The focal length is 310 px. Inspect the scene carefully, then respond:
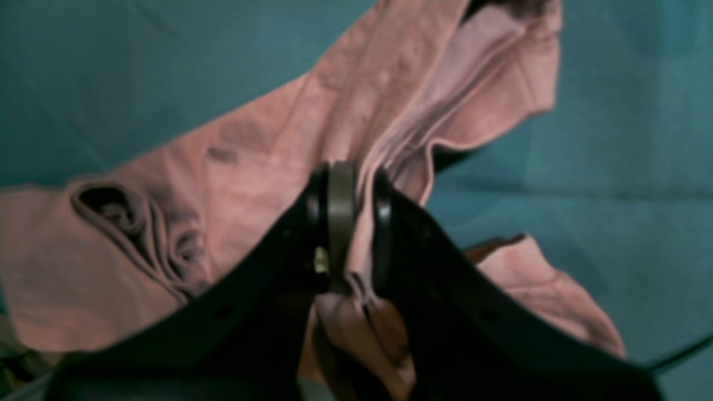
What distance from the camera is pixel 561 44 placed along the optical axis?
13.5cm

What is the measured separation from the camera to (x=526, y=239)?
0.492 ft

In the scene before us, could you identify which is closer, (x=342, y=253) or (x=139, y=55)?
(x=342, y=253)

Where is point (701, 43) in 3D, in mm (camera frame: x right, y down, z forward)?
(140, -64, 121)

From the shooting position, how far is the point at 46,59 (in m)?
0.239

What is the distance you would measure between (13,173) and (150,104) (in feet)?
0.625

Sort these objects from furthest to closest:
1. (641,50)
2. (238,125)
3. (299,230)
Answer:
(238,125) → (641,50) → (299,230)

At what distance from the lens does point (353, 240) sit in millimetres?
92

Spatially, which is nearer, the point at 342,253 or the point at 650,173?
the point at 342,253

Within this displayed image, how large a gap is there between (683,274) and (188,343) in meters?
0.198

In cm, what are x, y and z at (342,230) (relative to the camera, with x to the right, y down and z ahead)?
(-0.4, 0.9, 9.1)

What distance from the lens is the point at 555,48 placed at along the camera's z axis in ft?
0.434

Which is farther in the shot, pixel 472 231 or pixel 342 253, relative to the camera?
pixel 472 231

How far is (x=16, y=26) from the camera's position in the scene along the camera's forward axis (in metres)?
0.243

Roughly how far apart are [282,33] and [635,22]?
0.168 m

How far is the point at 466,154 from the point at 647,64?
8.1 centimetres

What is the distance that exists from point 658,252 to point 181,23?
291 mm

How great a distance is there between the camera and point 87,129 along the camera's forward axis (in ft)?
0.779

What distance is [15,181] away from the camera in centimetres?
27.9

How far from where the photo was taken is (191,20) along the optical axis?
0.191m

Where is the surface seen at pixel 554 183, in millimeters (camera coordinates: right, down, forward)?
(95, -8, 147)

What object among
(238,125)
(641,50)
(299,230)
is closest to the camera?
(299,230)

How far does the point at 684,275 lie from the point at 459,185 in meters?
0.108
